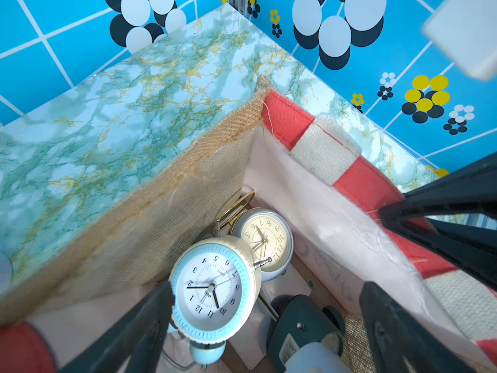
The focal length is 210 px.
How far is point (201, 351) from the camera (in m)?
0.196
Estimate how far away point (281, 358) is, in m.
0.258
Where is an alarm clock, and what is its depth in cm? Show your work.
Pixel: (216, 271)
Opposite edges: (173, 267), (246, 319)
Apparent span = sqrt((246 - 173)^2 + (319 - 267)^2) = 90 px
True span: about 8.3 cm
Distance from the camera = focal length * true span / apparent span = 210 * 8.3 / 90 = 19.4 cm
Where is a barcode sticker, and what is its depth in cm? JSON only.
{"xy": [289, 341], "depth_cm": 25.2}
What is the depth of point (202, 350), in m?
0.196
